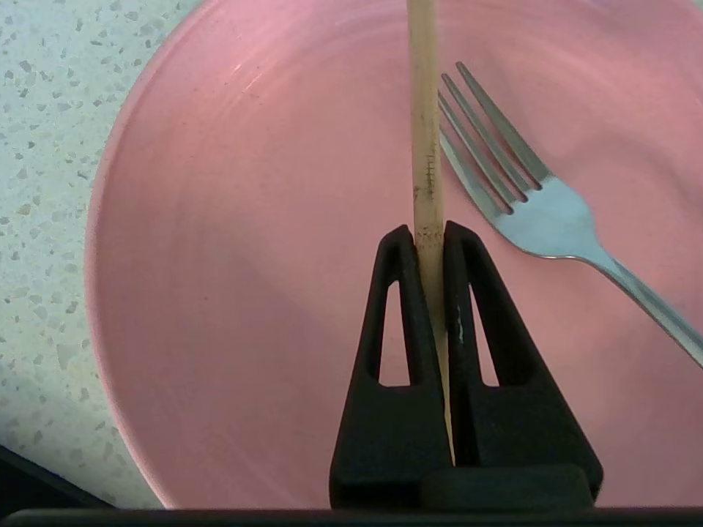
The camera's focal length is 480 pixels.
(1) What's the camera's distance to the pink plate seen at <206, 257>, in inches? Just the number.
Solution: 5.5
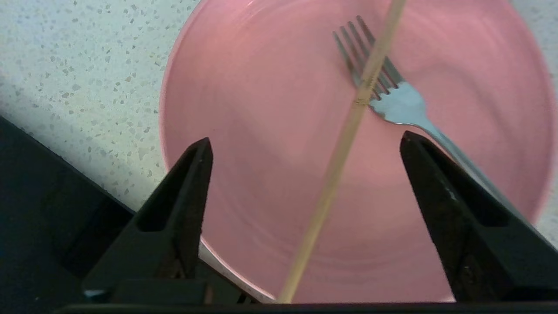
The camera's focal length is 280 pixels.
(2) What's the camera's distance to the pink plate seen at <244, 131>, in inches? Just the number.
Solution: 6.3
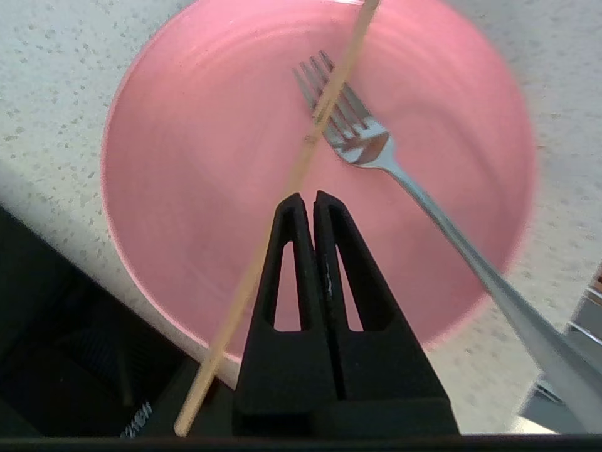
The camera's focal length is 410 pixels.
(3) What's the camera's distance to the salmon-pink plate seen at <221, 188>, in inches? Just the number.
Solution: 8.0
